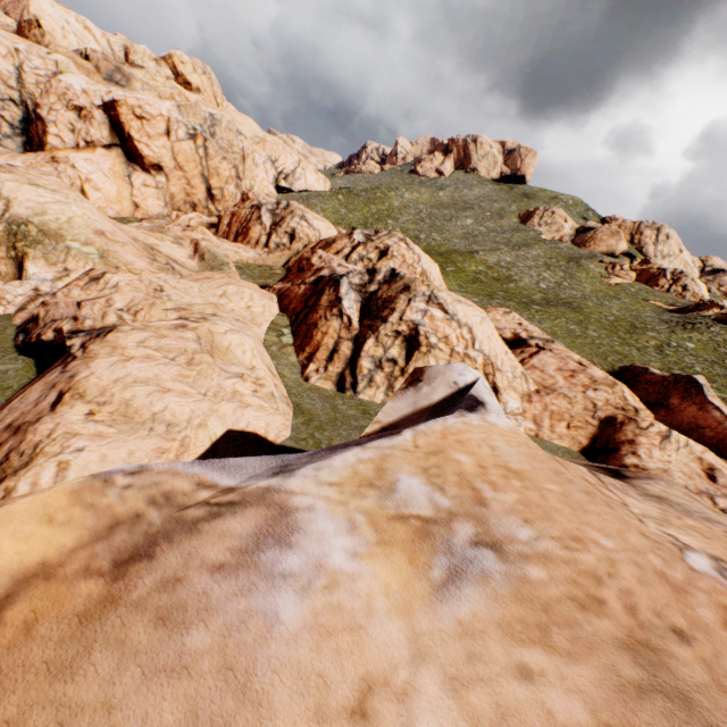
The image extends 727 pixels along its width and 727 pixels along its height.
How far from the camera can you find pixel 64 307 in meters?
14.9

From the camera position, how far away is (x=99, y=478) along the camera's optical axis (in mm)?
3127

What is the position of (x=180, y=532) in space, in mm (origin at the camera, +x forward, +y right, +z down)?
(2988, -1508, 1387)

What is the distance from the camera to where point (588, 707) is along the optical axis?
7.78ft

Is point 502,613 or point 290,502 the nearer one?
point 502,613

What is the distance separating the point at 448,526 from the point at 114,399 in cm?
1100

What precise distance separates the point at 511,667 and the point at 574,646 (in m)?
0.58

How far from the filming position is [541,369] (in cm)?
2150

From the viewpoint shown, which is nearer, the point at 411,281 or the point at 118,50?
the point at 411,281

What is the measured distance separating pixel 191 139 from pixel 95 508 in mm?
64965

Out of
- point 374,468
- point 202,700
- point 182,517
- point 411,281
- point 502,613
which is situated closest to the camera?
point 202,700

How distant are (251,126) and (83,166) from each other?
37982 millimetres

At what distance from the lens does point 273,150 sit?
71688 mm

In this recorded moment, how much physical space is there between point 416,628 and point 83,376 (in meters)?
12.6

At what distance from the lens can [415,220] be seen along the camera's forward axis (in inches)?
3004

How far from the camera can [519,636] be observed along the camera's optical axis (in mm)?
2637

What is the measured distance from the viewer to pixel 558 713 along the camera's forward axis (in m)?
2.30

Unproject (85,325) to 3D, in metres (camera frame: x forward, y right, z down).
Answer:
(13.70, -10.46, -1.43)

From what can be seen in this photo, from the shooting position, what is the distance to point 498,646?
254 centimetres

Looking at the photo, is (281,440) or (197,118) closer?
(281,440)

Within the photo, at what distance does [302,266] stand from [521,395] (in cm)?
1801

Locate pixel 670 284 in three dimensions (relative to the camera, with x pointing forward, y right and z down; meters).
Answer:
(59.97, 50.69, -13.02)

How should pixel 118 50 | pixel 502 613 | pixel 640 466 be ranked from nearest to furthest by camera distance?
pixel 502 613
pixel 640 466
pixel 118 50
